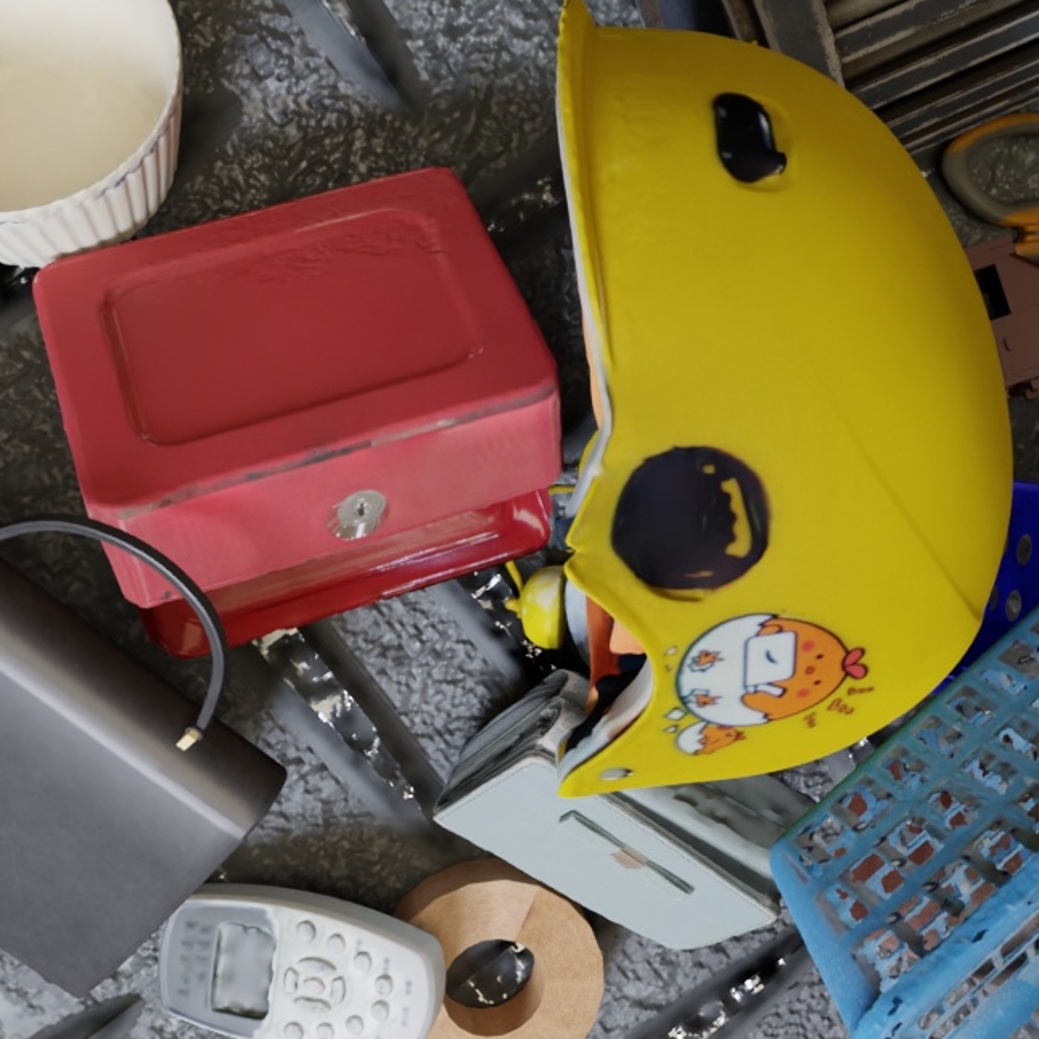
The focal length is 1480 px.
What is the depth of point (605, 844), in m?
0.561
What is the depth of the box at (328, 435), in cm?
51.2
